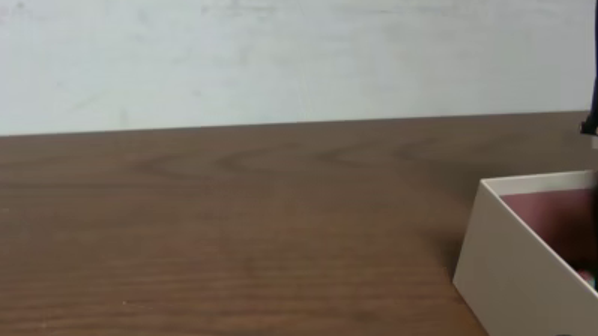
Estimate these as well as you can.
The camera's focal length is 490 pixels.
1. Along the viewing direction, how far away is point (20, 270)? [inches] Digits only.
14.2
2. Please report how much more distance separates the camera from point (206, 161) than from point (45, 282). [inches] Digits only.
6.6
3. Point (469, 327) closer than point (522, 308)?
no
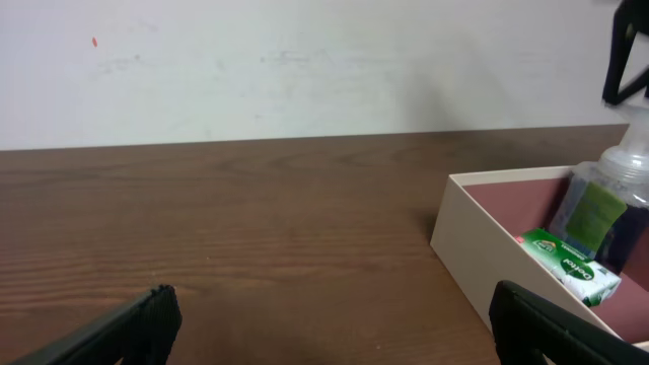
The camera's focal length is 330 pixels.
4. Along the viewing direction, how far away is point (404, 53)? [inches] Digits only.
21.9
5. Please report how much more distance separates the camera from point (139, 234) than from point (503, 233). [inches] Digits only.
4.4
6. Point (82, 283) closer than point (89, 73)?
yes
